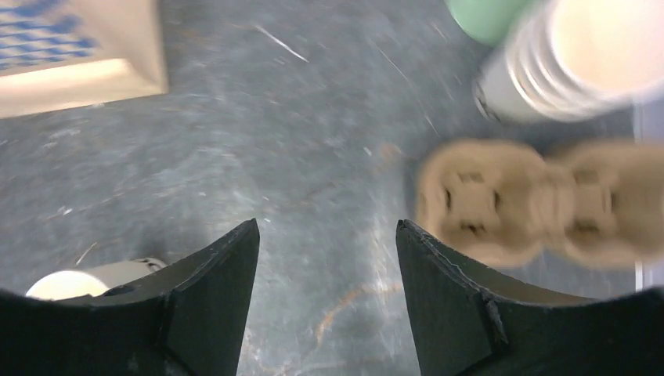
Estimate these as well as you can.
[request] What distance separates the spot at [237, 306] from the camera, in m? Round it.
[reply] 0.12 m or so.
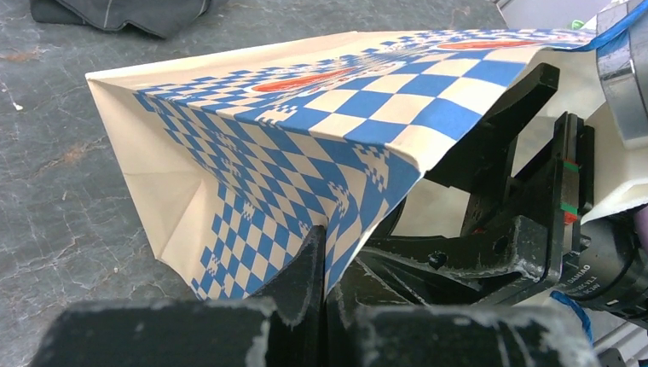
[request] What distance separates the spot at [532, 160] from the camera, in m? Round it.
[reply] 0.20 m or so.
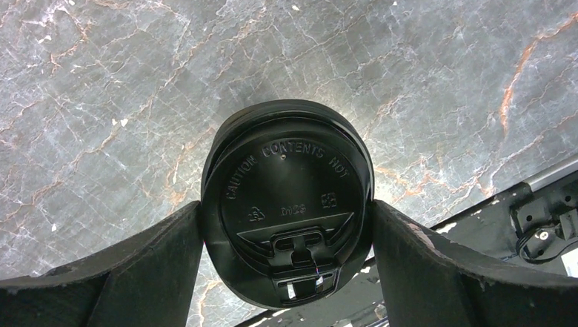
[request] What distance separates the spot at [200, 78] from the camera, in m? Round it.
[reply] 0.25 m or so.
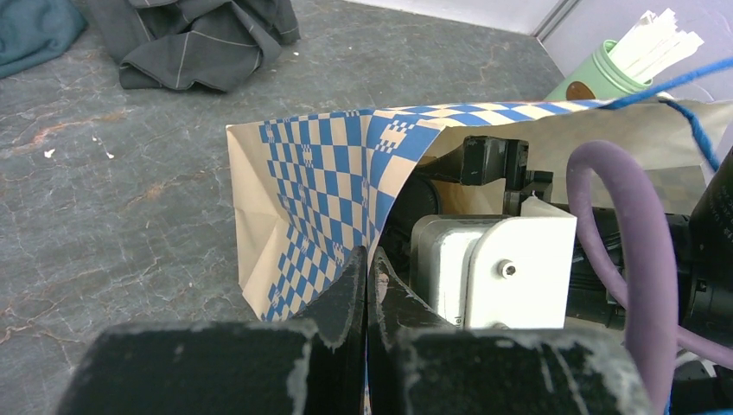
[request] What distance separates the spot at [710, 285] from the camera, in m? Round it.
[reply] 0.14 m or so.
